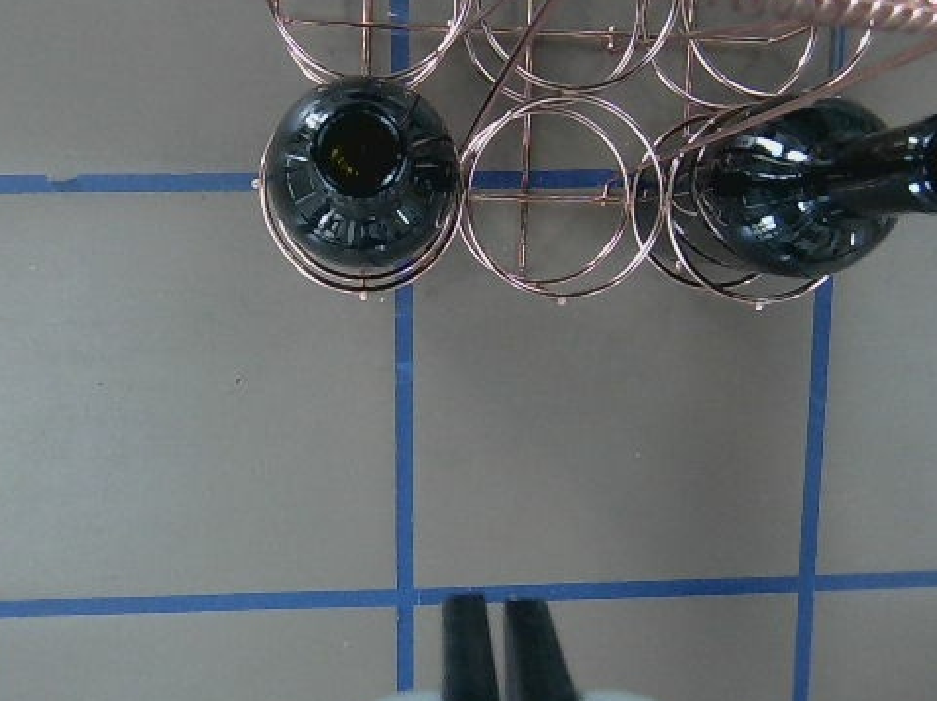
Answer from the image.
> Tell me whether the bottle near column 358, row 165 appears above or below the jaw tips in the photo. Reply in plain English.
The bottle near column 358, row 165 appears above the jaw tips in the photo.
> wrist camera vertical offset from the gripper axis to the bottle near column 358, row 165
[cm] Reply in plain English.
The vertical component of the bottle near column 358, row 165's offset from the gripper axis, in the wrist image, is 9.1 cm up.
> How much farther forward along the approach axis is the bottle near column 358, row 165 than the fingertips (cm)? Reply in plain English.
To be level with the bottle near column 358, row 165, the gripper must still advance 9.1 cm.
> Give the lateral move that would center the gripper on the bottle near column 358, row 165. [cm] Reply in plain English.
Laterally, the bottle near column 358, row 165 lies away from the gripper tips by 3.1 cm to the left.
